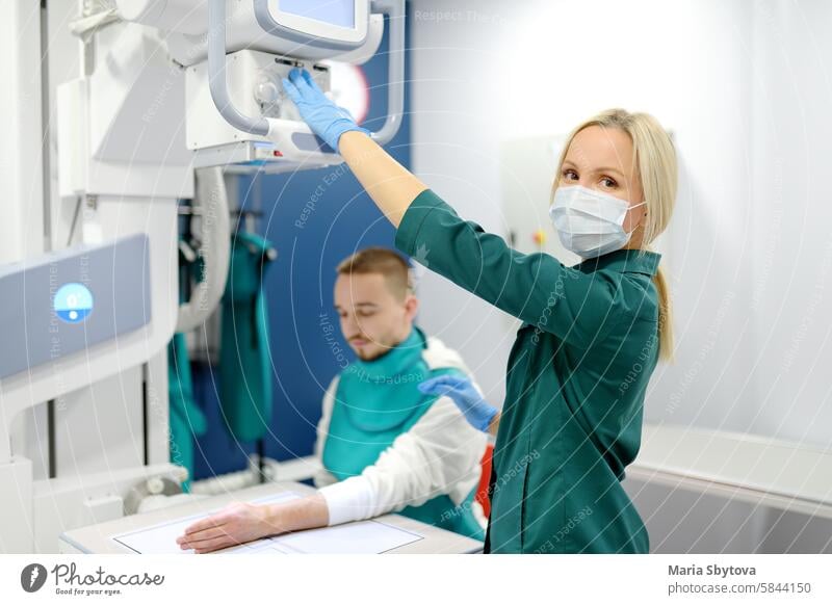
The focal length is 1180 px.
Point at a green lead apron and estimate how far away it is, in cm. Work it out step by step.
Pixel: (182, 388)
Edge pixels: (182, 257), (184, 490)
Apparent size = sqrt((184 - 182)**2 + (490 - 257)**2) = 233 px
Real size ~ 69.4 cm
Distance from the camera = focal length * real size / apparent size = 1180 * 69.4 / 233 = 351.5 cm
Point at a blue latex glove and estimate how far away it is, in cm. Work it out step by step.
Pixel: (318, 108)
Edge pixels: (289, 72), (342, 133)
Apparent size = sqrt((342 - 289)**2 + (133 - 72)**2) = 81 px
Real size ~ 14.4 cm
Distance from the camera = focal length * real size / apparent size = 1180 * 14.4 / 81 = 209.8 cm
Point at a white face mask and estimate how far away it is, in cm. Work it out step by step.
Pixel: (590, 220)
Edge pixels: (552, 204), (629, 239)
Apparent size = sqrt((629 - 552)**2 + (239 - 204)**2) = 85 px
Real size ~ 14.4 cm
Distance from the camera = focal length * real size / apparent size = 1180 * 14.4 / 85 = 199.9 cm
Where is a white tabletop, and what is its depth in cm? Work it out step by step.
Pixel: (160, 517)
Edge pixels: (60, 535), (482, 545)
Apparent size = sqrt((482 - 60)**2 + (545 - 535)**2) = 422 px
Real size ~ 79.9 cm
Distance from the camera = focal length * real size / apparent size = 1180 * 79.9 / 422 = 223.4 cm
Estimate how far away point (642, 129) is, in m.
1.961
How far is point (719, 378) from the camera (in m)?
3.198
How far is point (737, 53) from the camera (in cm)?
319.3
